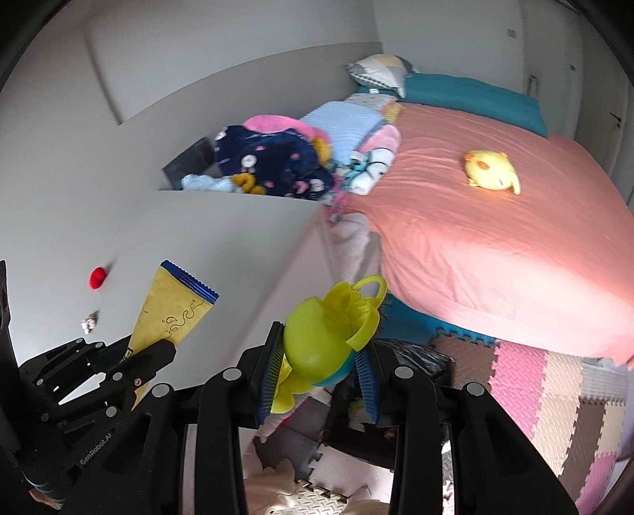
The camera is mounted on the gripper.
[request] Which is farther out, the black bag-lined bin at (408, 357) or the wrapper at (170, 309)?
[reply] black bag-lined bin
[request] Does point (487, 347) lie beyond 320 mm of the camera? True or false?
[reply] True.
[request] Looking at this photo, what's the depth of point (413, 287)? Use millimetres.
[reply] 772
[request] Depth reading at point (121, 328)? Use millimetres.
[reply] 257
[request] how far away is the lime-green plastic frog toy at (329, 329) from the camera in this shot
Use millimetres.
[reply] 93
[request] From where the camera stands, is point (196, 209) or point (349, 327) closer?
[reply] point (349, 327)
